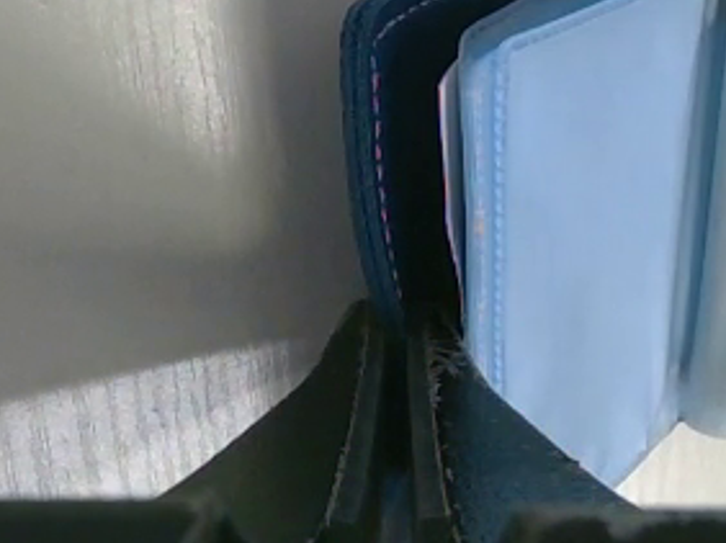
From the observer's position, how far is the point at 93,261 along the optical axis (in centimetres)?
12.5

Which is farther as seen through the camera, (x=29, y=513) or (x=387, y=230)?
(x=387, y=230)

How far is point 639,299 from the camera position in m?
0.17

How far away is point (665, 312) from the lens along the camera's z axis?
17.6 cm

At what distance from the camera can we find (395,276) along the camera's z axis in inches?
5.37

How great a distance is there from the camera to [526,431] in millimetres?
94

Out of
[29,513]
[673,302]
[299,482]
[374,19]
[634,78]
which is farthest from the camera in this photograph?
[673,302]

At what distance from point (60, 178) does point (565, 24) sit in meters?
0.07

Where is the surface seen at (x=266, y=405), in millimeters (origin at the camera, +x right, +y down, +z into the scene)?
(-13, 20, 151)

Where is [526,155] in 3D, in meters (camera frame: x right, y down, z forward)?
(0.022, -0.016, 0.131)

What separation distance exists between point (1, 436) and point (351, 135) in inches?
2.32

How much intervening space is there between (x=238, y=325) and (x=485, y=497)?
0.07 meters

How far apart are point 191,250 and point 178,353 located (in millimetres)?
16

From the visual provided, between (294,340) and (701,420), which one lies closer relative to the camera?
(294,340)

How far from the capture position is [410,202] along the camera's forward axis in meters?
0.13

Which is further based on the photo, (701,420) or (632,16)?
(701,420)

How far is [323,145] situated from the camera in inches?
5.30

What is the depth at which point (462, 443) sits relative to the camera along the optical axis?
91 mm

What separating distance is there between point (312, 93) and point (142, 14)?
0.084 feet

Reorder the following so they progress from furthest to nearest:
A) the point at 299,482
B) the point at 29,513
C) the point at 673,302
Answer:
1. the point at 673,302
2. the point at 299,482
3. the point at 29,513

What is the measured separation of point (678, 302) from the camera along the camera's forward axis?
17.7 cm

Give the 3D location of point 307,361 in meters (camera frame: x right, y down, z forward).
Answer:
(-0.007, 0.013, 0.151)
